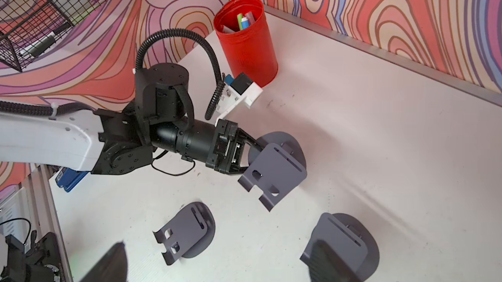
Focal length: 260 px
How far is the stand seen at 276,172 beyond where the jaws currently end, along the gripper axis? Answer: approximately 20.7 cm
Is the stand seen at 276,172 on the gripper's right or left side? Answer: right
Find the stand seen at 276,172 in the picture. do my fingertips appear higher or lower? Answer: lower
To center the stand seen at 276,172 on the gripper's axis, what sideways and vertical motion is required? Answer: 7.1 cm right and 13.3 cm down
